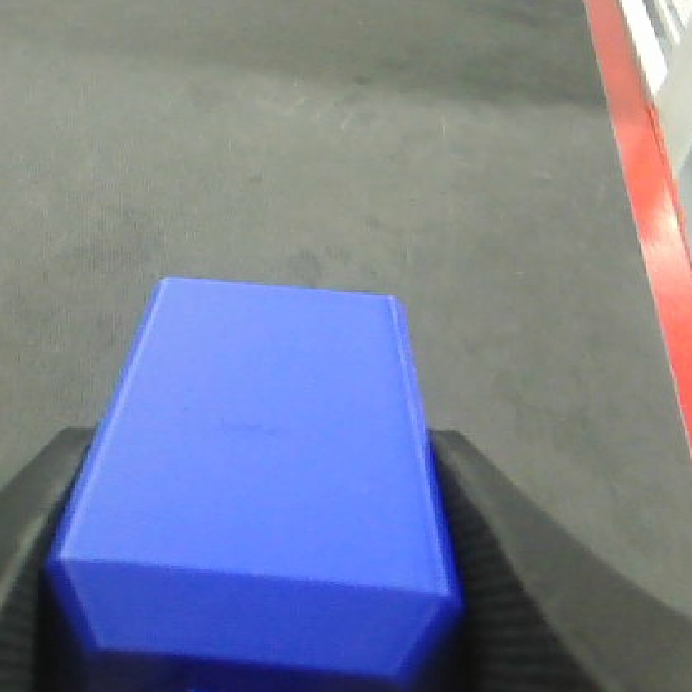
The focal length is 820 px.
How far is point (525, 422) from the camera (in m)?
0.386
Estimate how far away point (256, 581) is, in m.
0.089
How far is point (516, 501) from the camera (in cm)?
10.3
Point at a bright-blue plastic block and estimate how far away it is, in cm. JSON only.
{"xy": [251, 560], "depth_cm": 9.1}
